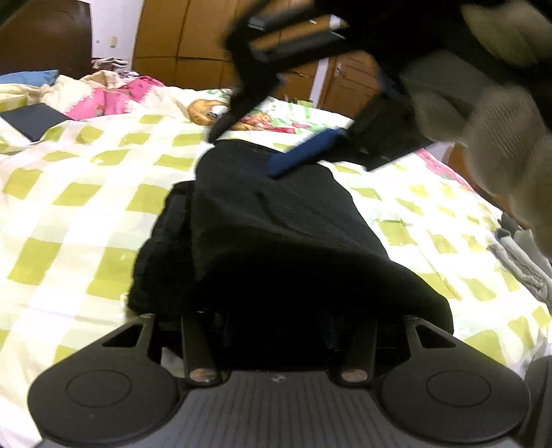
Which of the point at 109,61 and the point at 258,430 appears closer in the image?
the point at 258,430

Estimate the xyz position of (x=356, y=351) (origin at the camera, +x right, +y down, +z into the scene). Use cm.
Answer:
(2.5, 3.5, 6.9)

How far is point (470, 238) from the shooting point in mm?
412

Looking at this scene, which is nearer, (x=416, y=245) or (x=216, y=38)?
(x=416, y=245)

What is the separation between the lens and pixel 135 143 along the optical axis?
412 millimetres

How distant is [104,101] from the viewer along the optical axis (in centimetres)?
60.6

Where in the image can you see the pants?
(276, 221)

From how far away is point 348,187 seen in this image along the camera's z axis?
442mm

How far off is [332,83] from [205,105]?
2430 millimetres

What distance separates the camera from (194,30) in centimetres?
161.2

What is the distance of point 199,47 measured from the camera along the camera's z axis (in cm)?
172.4

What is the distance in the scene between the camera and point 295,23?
2.73 inches

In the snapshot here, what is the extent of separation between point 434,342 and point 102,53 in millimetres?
2168

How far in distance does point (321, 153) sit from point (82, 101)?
2.839 ft

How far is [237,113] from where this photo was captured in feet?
0.34

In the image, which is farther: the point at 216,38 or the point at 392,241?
the point at 216,38

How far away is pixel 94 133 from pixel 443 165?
1.38 m

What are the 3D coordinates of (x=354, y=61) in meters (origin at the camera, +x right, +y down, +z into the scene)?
(0.913, -2.046, 2.358)
